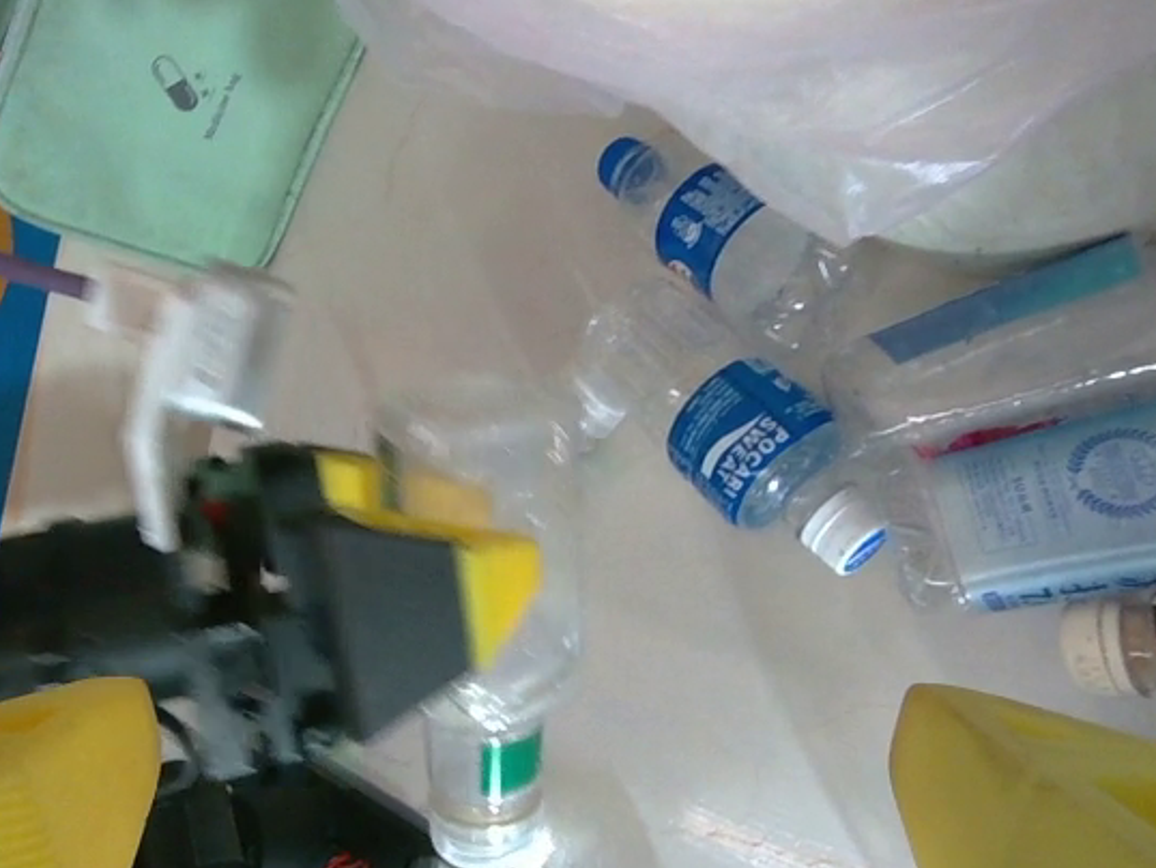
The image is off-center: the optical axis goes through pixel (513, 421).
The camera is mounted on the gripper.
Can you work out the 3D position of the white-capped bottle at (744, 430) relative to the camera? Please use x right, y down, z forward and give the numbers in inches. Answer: 3.6, 0.2, 13.3
